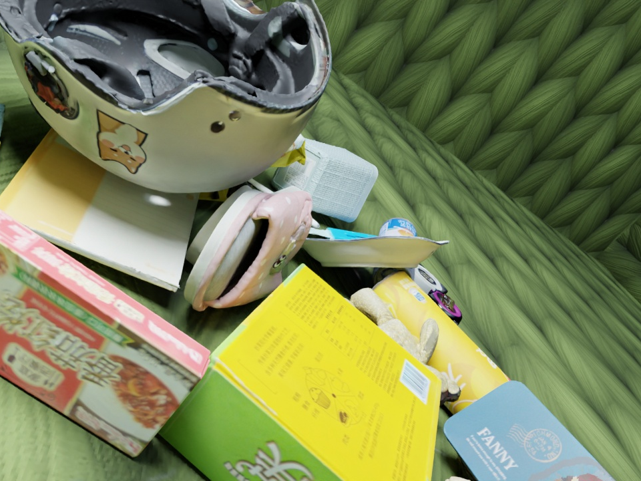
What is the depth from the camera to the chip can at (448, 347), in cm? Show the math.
Edges: (398, 270), (479, 399)
Actual span across the line of sight ≈ 16.0 cm
Span in pixels = sqrt((479 - 398)^2 + (399 - 270)^2) = 152 px
Focal length ≈ 610 px
Distance from the camera = focal length * actual span / span in pixels = 610 * 16.0 / 152 = 64.2 cm
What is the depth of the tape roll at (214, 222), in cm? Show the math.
Edges: (245, 184), (187, 260)
Actual span across the line of sight ≈ 8.5 cm
Span in pixels = sqrt((245 - 187)^2 + (260 - 184)^2) = 96 px
Distance from the camera = focal length * actual span / span in pixels = 610 * 8.5 / 96 = 54.0 cm
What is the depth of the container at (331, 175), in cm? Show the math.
Edges: (276, 169), (360, 212)
Actual span across the line of sight ≈ 13.2 cm
Span in pixels = sqrt((360 - 276)^2 + (212 - 169)^2) = 94 px
Distance from the camera = focal length * actual span / span in pixels = 610 * 13.2 / 94 = 85.7 cm
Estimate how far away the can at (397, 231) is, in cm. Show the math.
Edges: (410, 221), (373, 280)
Actual span across the line of sight ≈ 9.4 cm
Span in pixels = sqrt((410 - 373)^2 + (280 - 221)^2) = 70 px
Distance from the camera = focal length * actual span / span in pixels = 610 * 9.4 / 70 = 81.9 cm
